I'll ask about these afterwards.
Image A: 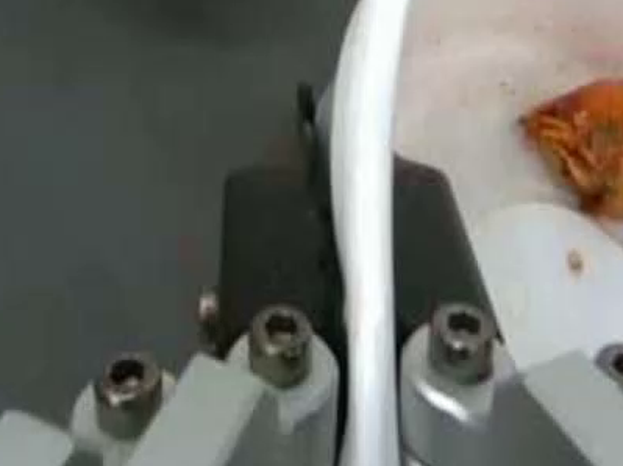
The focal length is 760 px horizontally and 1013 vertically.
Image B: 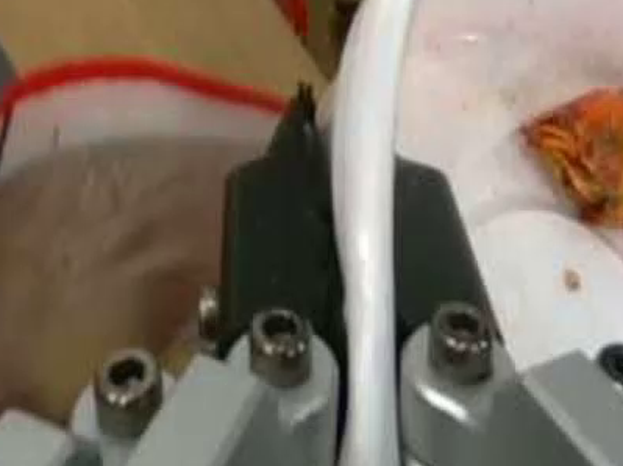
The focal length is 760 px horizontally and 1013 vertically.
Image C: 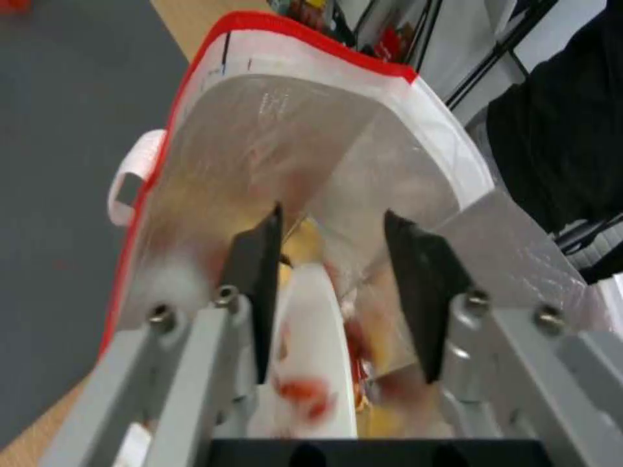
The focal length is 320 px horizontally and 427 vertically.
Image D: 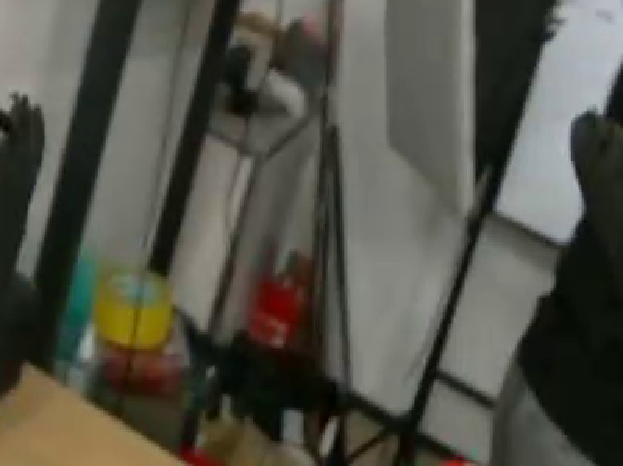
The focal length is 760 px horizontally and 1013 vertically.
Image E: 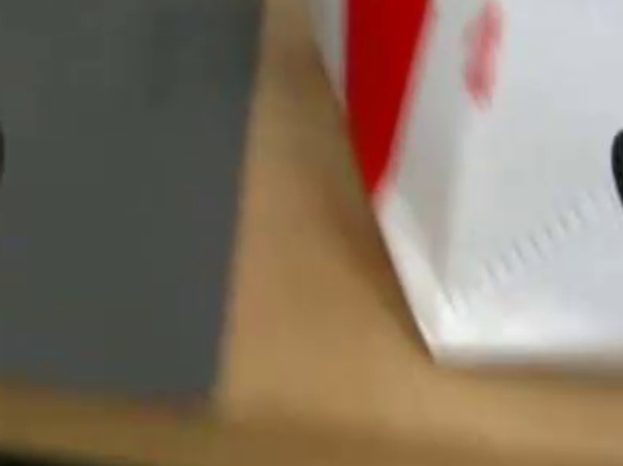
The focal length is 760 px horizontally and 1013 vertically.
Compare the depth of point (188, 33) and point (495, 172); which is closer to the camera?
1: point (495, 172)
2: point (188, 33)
1
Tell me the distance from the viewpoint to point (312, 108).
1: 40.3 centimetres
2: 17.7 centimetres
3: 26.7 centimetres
1
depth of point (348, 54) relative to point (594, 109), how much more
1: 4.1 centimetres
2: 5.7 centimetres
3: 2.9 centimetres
2
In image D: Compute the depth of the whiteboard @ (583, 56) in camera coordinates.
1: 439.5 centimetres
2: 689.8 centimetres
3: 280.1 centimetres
3
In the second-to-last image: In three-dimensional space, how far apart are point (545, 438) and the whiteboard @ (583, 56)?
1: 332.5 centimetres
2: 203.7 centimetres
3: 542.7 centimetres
2
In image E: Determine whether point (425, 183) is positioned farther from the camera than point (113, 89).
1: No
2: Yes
1
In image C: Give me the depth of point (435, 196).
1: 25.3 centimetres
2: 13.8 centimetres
1
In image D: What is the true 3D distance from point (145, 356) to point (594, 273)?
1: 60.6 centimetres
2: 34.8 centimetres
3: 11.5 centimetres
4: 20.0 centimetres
1
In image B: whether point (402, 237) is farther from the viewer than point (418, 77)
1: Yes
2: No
2
